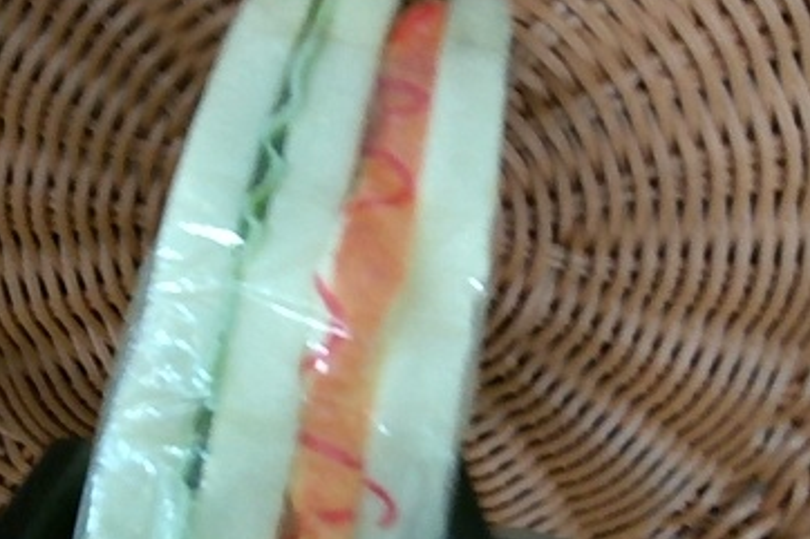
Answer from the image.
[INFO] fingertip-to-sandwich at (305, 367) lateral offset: right by 0.009 m
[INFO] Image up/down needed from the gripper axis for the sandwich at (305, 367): up
